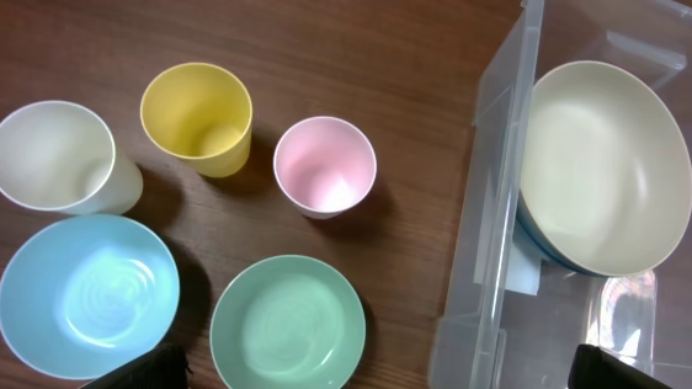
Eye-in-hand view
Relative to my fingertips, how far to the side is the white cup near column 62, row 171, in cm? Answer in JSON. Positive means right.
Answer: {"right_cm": -25.5}
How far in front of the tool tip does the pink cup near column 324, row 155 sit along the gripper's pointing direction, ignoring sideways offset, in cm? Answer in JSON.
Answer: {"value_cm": 28.2}
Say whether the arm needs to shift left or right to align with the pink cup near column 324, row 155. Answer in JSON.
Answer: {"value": "left"}
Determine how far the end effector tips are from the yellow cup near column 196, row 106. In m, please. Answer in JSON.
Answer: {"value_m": 0.317}
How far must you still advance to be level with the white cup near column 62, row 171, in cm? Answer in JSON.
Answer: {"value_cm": 23.0}
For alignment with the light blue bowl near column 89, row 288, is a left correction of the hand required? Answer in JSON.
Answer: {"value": true}
